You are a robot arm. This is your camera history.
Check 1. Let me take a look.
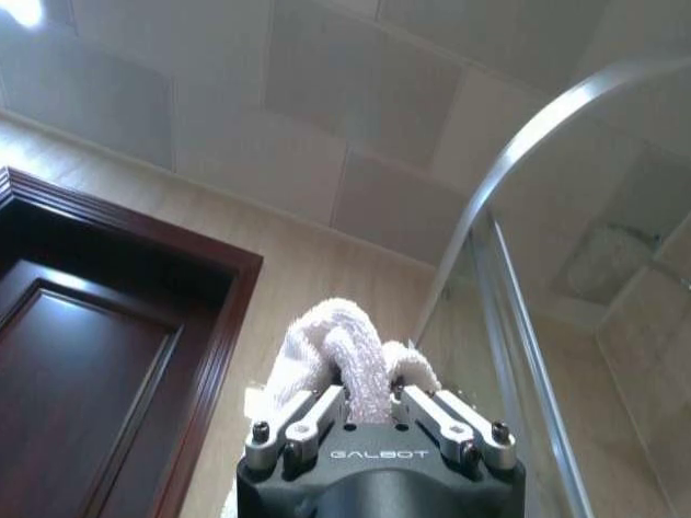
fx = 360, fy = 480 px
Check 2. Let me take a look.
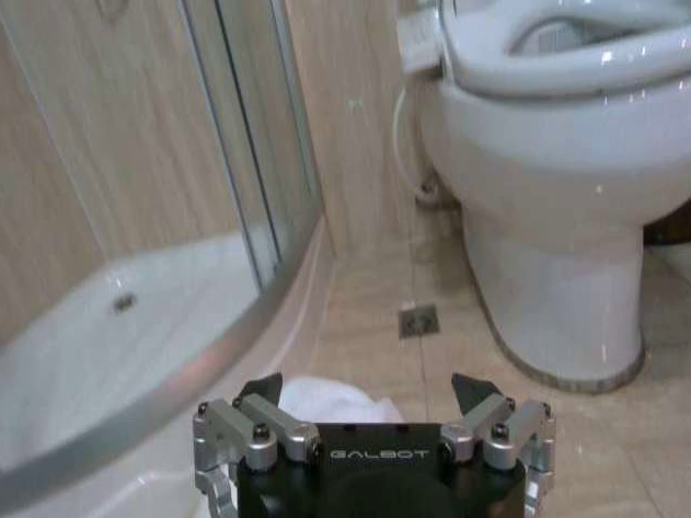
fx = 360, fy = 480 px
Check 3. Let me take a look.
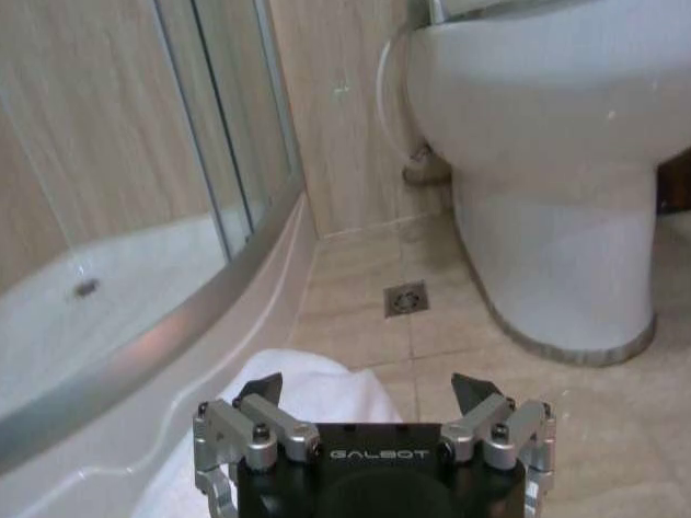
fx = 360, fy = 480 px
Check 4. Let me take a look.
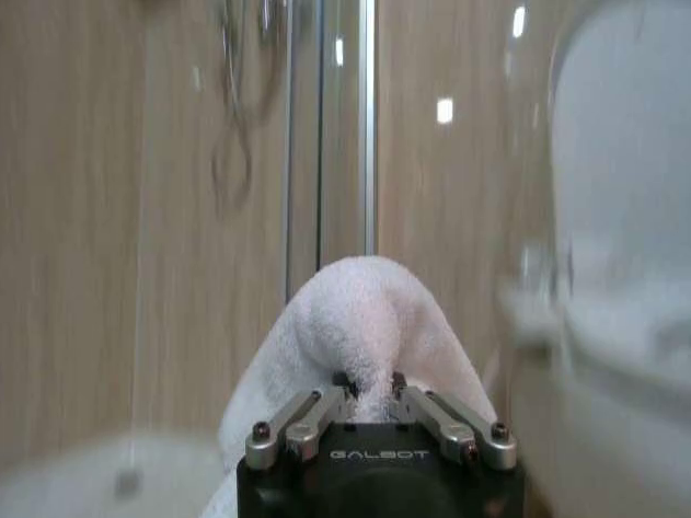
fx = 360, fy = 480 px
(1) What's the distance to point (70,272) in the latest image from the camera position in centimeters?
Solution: 103.8 cm
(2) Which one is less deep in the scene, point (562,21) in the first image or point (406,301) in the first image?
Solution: point (562,21) in the first image
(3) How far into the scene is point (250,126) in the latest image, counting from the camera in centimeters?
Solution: 118.9 cm
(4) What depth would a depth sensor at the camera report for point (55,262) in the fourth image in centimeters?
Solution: 99.8 cm
